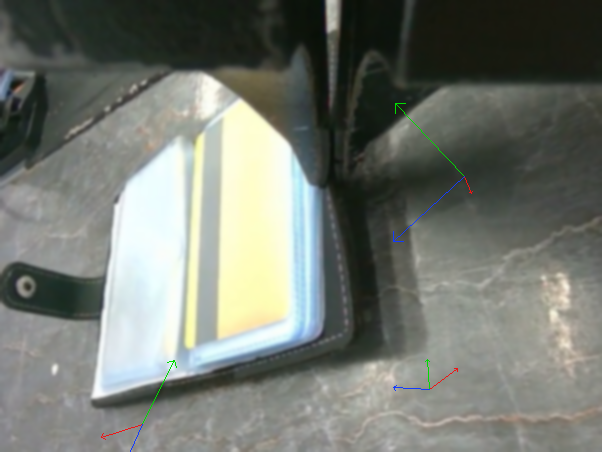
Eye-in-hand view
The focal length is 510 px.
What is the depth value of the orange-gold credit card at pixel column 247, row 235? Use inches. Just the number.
6.6

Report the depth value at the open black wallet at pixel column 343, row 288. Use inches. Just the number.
5.4

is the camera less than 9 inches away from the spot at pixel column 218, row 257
Yes

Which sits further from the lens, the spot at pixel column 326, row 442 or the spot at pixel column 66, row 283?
spot at pixel column 66, row 283

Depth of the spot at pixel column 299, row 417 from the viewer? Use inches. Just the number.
5.8

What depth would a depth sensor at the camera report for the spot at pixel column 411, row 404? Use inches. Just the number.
4.8

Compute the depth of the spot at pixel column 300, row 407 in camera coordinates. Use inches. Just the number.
5.8

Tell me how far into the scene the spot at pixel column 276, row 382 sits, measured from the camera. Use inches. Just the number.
6.1

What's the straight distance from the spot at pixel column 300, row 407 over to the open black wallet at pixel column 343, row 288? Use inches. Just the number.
1.5

